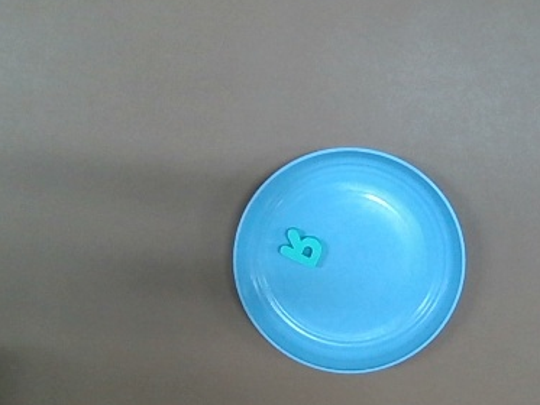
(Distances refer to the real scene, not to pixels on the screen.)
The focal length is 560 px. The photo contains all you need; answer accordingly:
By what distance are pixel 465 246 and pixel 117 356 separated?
1.100 feet

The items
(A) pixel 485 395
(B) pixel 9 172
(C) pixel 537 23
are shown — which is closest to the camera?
(C) pixel 537 23

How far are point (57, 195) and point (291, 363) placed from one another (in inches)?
10.16

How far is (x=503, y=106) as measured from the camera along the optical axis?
457 mm

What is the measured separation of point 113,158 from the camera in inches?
20.28

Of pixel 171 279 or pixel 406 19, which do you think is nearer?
pixel 406 19

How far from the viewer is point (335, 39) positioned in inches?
18.66

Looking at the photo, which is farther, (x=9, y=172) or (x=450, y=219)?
(x=9, y=172)

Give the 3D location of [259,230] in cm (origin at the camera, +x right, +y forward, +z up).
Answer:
(-0.7, 49.1, -2.5)

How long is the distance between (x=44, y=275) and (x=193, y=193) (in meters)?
0.160

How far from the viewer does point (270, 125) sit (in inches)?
19.30

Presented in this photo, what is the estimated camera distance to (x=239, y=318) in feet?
1.689

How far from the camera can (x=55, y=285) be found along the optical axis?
53.8cm

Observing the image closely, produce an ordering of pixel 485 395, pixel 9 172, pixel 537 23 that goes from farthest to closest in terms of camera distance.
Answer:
pixel 9 172, pixel 485 395, pixel 537 23

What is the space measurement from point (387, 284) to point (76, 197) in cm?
28.6

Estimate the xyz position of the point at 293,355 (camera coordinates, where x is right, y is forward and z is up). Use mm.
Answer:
(21, 487, -134)

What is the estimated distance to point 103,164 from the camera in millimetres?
517

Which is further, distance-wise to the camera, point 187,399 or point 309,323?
point 187,399

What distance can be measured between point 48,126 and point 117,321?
18.3 cm

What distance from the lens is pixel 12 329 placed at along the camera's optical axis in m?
0.550

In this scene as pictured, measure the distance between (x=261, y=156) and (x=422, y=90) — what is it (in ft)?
0.487

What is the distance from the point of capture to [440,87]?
0.464 m

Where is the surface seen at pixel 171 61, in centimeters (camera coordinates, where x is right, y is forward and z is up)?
(-8.1, 49.7, 11.9)
